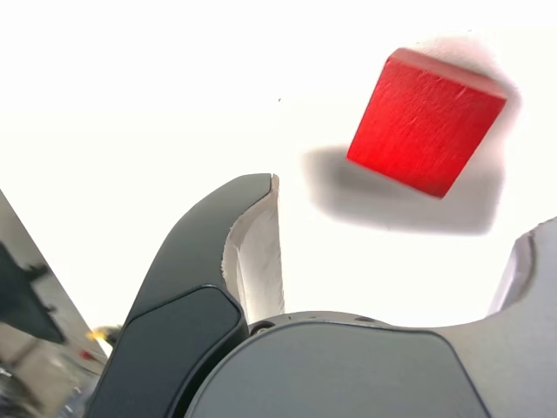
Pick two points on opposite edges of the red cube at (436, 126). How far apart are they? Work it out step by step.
Physical size ~ 4.2 cm
Endpoints: (370, 98), (478, 145)
Size in the image = sqrt((478 - 370)**2 + (145 - 98)**2) = 118 px
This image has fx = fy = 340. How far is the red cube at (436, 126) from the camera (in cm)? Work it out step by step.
Distance from the camera = focal length * physical size / size in the image = 340 * 4.2 / 118 = 12.1 cm
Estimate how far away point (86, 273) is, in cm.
35.0
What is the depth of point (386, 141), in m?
0.13
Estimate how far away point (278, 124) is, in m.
0.19
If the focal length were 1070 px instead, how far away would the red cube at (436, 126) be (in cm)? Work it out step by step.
Distance from the camera = focal length * physical size / size in the image = 1070 * 4.2 / 118 = 38.1 cm
